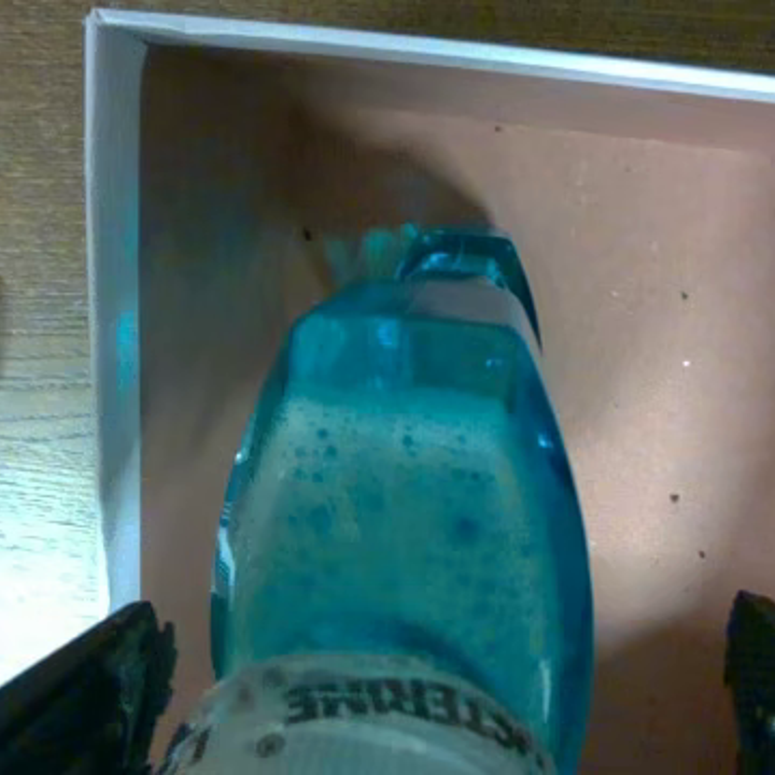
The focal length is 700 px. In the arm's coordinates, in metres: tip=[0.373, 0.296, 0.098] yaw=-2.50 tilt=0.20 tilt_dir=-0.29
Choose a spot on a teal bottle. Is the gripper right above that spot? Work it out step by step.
Teal bottle: pixel (405, 550)
Where the gripper would land: (468, 410)
Error right in the picture ~ 0.001 m
Error up in the picture ~ 0.021 m, ignoring height (the point only appears below the landing spot because of the viewpoint)
Picture right, in the arm's axes = (cos(yaw), sin(yaw)) = (cos(-2.50), sin(-2.50)) = (-0.801, -0.598)
Picture up, in the arm's axes = (-sin(yaw), cos(yaw)) = (0.598, -0.801)
Move = error right * picture right + error up * picture up = 0.001 * (-0.801, -0.598) + 0.021 * (0.598, -0.801) = (0.012, -0.017) m
Goal = tip + move = (0.373, 0.296) + (0.012, -0.017) = (0.385, 0.279) m
Distance to move = sqrt(0.012**2 + (-0.017)**2) = 0.021 m
Lined up (within 0.02 m)? 0.021 >= 0.02, so no
